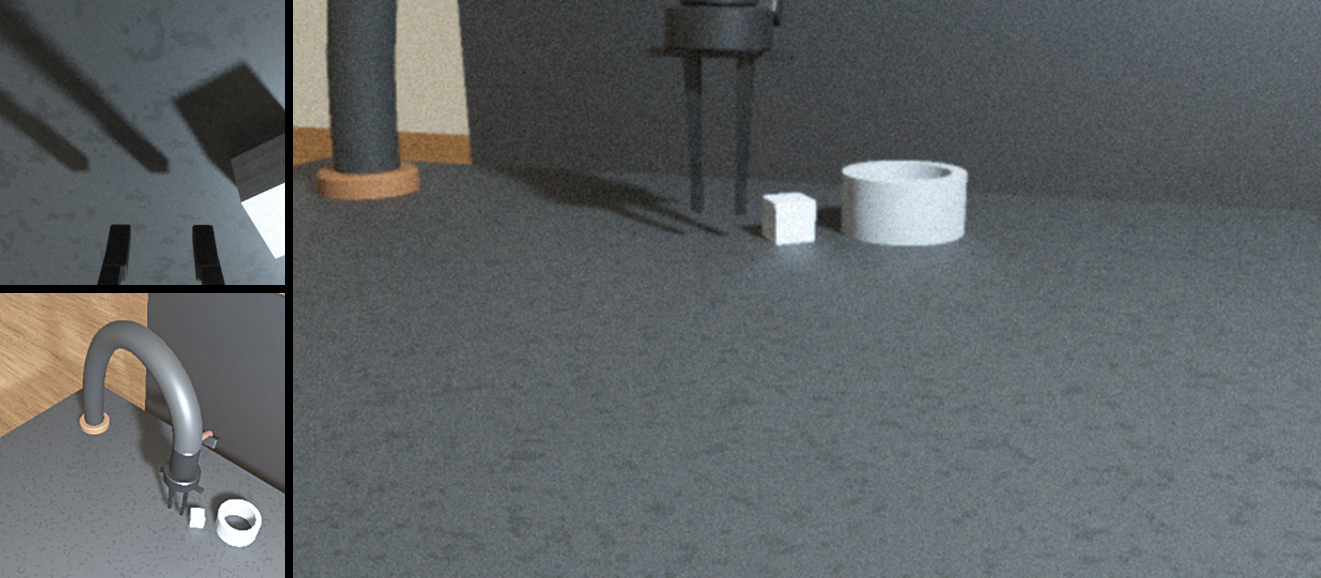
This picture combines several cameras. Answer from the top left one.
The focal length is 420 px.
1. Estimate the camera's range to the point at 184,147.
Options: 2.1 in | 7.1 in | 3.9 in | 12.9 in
7.1 in
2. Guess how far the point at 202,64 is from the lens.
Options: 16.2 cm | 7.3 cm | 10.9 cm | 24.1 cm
16.2 cm
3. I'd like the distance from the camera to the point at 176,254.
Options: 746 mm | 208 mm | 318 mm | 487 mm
208 mm
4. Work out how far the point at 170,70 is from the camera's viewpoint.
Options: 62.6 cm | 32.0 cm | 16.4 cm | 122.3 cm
16.4 cm
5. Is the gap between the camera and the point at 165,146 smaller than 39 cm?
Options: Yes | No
Yes
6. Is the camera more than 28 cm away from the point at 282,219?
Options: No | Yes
No
